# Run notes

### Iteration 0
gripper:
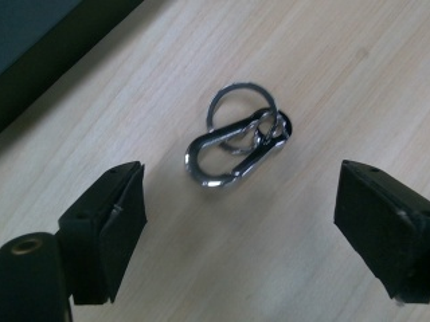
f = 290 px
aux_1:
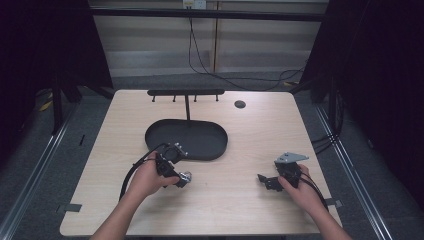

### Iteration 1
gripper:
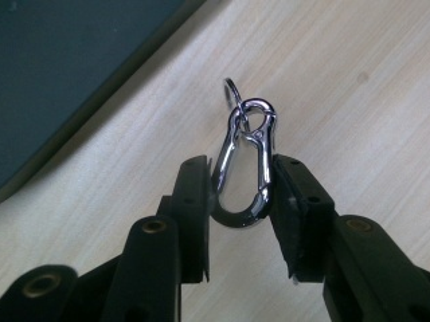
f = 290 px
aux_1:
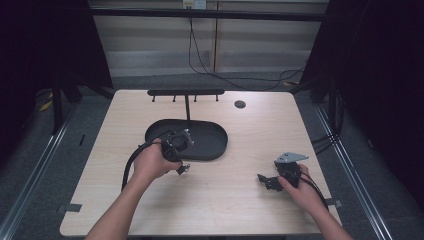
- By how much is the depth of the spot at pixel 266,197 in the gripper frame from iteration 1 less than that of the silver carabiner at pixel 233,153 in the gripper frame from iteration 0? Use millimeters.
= 28
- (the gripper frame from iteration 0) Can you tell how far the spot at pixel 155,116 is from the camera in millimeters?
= 123
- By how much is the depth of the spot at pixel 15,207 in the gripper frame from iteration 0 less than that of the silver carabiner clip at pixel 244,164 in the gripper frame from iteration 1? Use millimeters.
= 39
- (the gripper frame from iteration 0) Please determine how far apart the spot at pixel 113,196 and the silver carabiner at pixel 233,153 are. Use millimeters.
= 63
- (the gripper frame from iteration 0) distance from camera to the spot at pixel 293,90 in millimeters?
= 131
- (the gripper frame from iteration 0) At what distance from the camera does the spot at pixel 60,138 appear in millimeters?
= 118
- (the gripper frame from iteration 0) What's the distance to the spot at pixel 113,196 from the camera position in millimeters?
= 75
